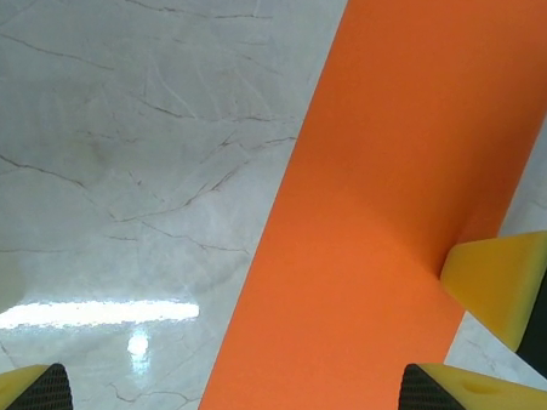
- distance from camera to the point at (204,96) in metres? Round it.
= 0.12
- What distance is the point at (283,26) from the camera at in metres? Round it.
= 0.13
- Between the point at (103,187) and the point at (33,397), what's the distance in metres? Round it.
= 0.05
- Quick check: how far is the point at (13,261) from the point at (204,96) in metres? Round it.
= 0.06
- How much distance separates the camera from the point at (33,397) in metres? Round it.
= 0.07
